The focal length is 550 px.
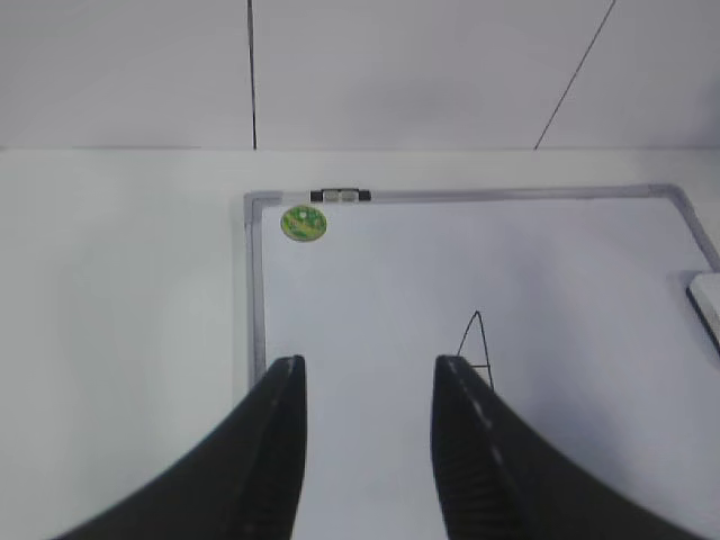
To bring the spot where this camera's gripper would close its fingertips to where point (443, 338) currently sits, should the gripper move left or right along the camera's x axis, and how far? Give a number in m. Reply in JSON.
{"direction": "right", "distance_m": 0.089}

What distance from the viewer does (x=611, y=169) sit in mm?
807

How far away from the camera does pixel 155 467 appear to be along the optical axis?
0.498 meters

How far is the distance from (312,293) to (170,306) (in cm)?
15.1

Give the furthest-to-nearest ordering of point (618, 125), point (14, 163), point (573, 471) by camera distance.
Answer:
1. point (618, 125)
2. point (14, 163)
3. point (573, 471)

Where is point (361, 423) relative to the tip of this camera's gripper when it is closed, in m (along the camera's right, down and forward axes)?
(-0.001, 0.133, 0.422)

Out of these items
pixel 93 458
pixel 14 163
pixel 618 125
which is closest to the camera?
pixel 93 458

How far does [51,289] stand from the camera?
0.585m

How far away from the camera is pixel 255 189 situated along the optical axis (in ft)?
2.292

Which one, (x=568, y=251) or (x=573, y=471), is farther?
(x=568, y=251)

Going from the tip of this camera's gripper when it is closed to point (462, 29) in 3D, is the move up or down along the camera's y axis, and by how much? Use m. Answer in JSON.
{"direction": "up", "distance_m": 0.285}

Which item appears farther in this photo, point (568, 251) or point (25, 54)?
point (568, 251)

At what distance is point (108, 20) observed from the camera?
56.4 cm

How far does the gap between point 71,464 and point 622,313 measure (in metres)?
0.600

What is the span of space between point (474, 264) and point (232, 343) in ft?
0.980

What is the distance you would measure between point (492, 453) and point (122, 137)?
2.328ft

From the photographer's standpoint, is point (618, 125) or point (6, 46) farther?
point (618, 125)

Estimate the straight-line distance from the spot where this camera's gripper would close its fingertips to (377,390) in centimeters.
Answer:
45.6

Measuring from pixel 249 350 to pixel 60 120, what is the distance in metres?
0.362

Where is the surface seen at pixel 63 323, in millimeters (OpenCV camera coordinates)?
(-300, 73, 565)

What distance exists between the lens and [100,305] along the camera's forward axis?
581 mm

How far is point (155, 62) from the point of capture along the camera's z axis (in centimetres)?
61.1

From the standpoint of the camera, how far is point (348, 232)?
0.676 meters

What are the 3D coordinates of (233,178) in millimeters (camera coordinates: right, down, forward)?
(-161, -93, 705)

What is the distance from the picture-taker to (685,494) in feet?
1.789

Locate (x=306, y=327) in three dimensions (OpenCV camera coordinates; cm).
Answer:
(-5.7, 8.2, 59.3)

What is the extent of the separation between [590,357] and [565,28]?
0.376 metres
